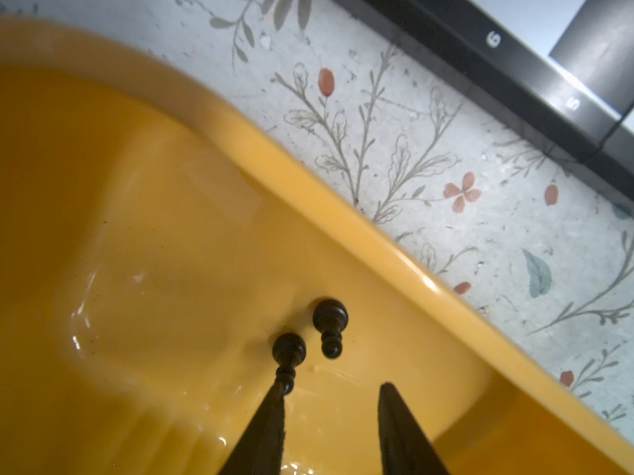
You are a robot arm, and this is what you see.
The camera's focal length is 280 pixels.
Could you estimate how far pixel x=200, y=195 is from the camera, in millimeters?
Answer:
Depth: 110 millimeters.
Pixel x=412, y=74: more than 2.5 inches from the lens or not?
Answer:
yes
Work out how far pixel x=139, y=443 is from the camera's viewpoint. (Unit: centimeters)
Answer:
Approximately 13.5 centimeters.
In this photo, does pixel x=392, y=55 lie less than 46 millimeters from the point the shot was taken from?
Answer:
no
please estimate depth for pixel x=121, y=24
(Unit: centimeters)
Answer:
I'd say 9.3 centimeters.
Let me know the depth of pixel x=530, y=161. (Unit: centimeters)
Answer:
That's 10.2 centimeters.
